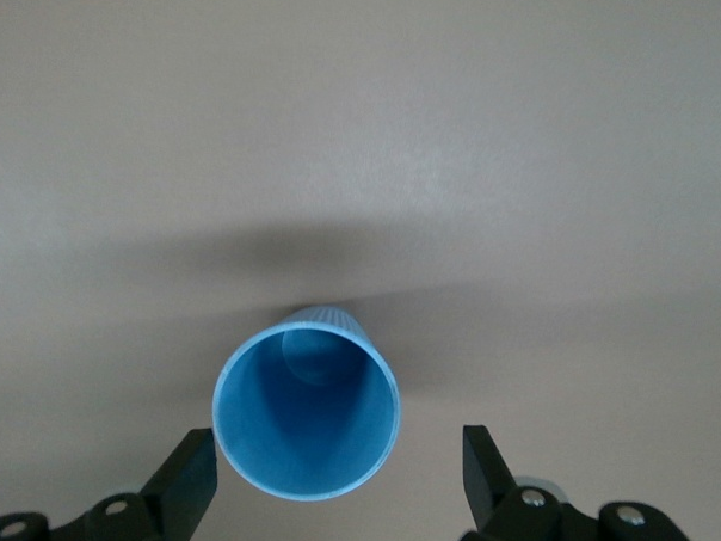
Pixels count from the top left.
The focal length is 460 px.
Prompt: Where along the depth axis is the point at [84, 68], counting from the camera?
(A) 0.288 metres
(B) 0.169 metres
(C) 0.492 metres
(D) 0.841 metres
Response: (A)

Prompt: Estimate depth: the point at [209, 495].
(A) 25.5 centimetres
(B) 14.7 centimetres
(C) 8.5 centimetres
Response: (B)

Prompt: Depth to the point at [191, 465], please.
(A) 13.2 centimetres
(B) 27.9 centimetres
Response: (A)

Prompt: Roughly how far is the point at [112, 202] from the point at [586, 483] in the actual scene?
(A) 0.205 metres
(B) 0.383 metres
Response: (B)

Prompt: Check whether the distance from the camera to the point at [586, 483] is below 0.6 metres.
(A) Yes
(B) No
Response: (A)

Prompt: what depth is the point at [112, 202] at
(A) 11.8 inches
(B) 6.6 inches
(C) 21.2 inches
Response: (A)

